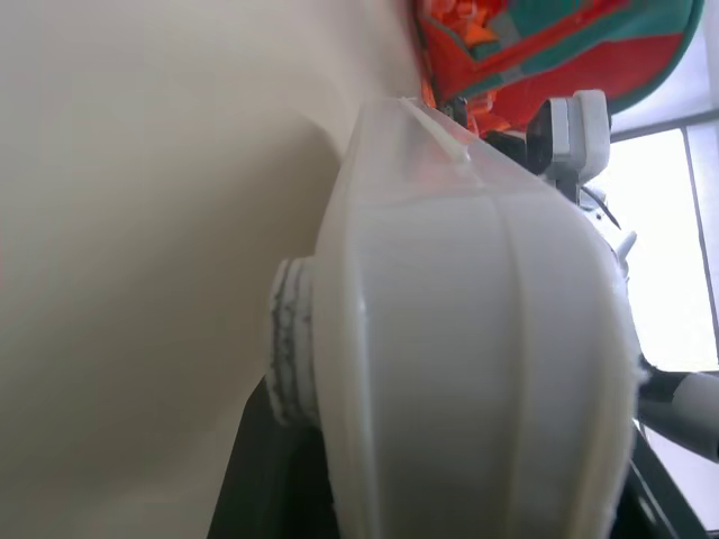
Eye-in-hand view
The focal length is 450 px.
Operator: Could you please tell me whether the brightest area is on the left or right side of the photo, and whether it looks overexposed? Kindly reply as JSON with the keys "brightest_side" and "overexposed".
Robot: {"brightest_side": "right", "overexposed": true}
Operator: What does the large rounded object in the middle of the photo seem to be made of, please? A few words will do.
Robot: Smooth, glossy plastic
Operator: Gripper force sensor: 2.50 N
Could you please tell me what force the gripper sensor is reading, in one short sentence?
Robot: The gripper force sensor reads 2.50 N.
Operator: What's the camera's distance to the spot located at (472, 316) in mm? Roughly is fine.
Robot: Looks like 53 millimeters.
Operator: Determine the distance from the spot at pixel (508, 344) to the spot located at (472, 316). Use mm. Roughly is fine.
Robot: roughly 5 millimeters
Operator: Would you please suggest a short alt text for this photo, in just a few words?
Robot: Close-up of a rounded white object
